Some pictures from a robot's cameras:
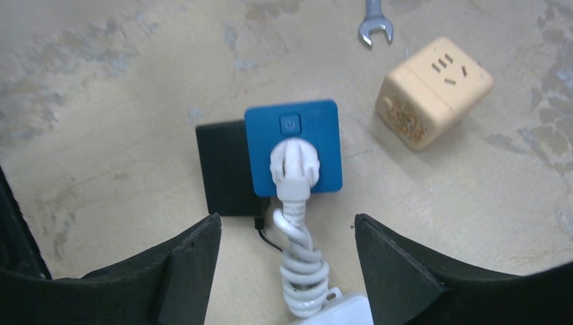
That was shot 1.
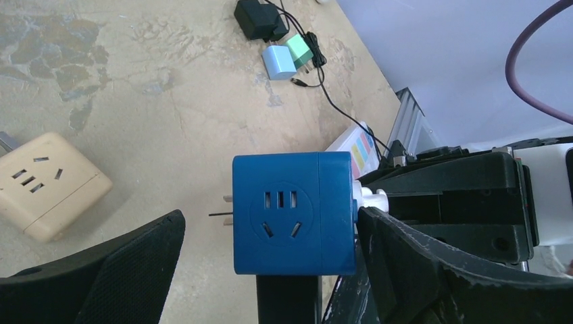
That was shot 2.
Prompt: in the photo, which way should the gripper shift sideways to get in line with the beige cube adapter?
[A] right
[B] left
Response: B

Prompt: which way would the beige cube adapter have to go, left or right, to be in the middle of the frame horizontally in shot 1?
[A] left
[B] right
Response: A

